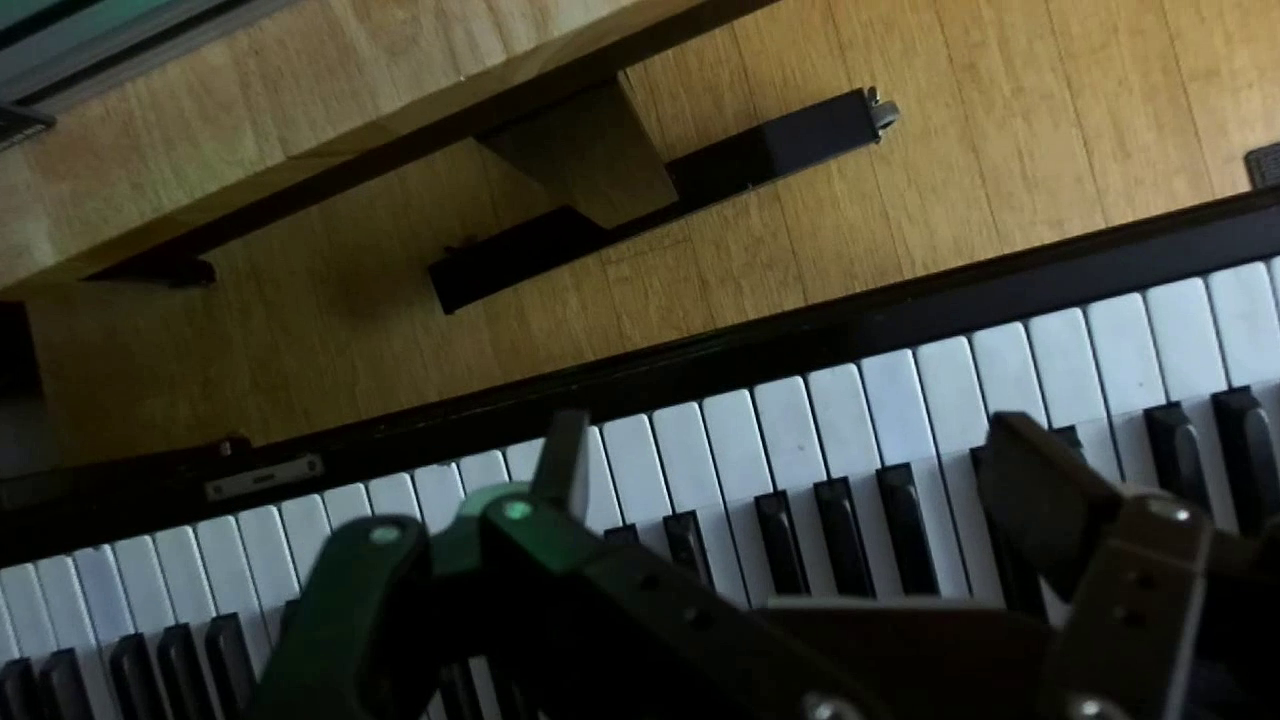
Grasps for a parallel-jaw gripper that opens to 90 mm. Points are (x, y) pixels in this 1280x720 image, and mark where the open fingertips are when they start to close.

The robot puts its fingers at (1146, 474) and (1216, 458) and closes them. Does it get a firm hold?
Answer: Yes

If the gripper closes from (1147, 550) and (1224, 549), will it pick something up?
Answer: No

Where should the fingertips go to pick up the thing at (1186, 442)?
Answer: [[1156, 392], [1196, 518]]

